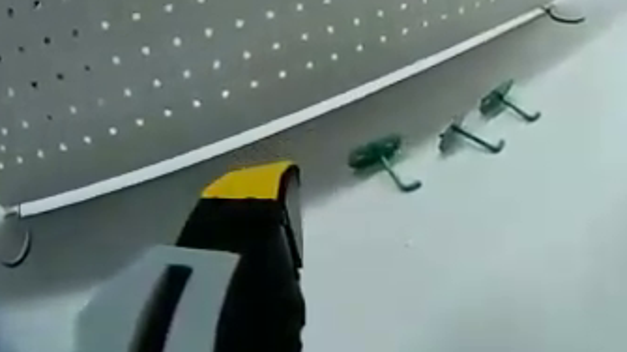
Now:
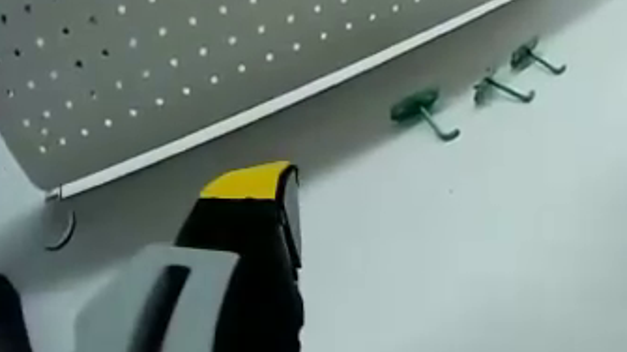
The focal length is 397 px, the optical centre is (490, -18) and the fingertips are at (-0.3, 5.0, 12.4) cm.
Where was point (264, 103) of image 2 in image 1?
[237, 135]
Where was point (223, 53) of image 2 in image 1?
[207, 77]
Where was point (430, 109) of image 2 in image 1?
[390, 158]
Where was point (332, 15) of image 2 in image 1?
[318, 44]
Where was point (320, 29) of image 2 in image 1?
[307, 57]
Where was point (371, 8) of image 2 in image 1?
[358, 39]
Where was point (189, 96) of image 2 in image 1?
[170, 119]
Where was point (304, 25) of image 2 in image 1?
[290, 53]
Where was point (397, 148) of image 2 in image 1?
[357, 198]
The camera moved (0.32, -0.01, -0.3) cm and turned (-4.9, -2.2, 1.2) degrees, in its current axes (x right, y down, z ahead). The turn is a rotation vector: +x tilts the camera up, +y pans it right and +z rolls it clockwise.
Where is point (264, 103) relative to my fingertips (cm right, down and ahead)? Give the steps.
In image 1: (237, 135)
Lens distortion: too large to triangulate
Estimated depth ≈ 28.6 cm
Right of the camera ≈ -19.1 cm
Down from the camera ≈ 10.3 cm
Offset = (right, down, depth) − fingertips = (-19.1, 10.3, 28.6) − (-0.3, 5.0, 12.4) = (-18.8, 5.3, 16.2) cm
Between the fingers? no
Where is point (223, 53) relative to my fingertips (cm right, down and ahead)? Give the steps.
In image 1: (207, 77)
Lens distortion: too large to triangulate
Estimated depth ≈ 24.7 cm
Right of the camera ≈ -20.1 cm
Down from the camera ≈ 5.3 cm
Offset = (right, down, depth) − fingertips = (-20.1, 5.3, 24.7) − (-0.3, 5.0, 12.4) = (-19.8, 0.3, 12.3) cm
Between the fingers? no
